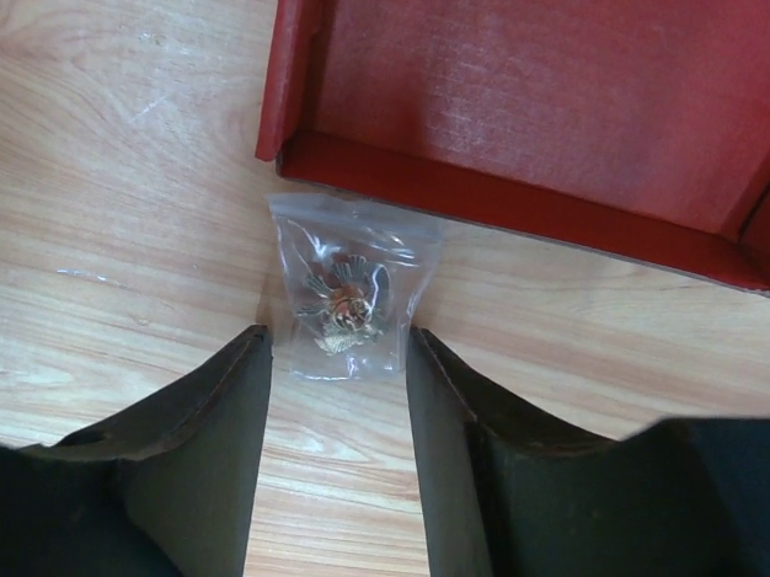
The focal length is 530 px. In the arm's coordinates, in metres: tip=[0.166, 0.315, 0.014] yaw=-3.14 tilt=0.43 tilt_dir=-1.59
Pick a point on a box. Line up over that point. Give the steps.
Box: pixel (630, 122)
Where the gripper would land: (319, 339)
Gap right in the image ≈ 0.075 m
Gap up in the image ≈ 0.060 m
Image right, in the arm's axes = (cos(yaw), sin(yaw)) = (cos(-3.14), sin(-3.14)) = (-1.000, -0.002)
Image up, in the arm's axes = (-sin(yaw), cos(yaw)) = (0.002, -1.000)
Move = gap right × image right + gap up × image up = 0.075 × (-1.000, -0.002) + 0.060 × (0.002, -1.000) = (-0.075, -0.060) m
New position = tip + move = (0.166, 0.315) + (-0.075, -0.060) = (0.091, 0.255) m
Length of the move = √((-0.075)² + (-0.060)²) = 0.096 m
Lined up to begin with (within 0.02 m)? 0.096 ≥ 0.02, so no
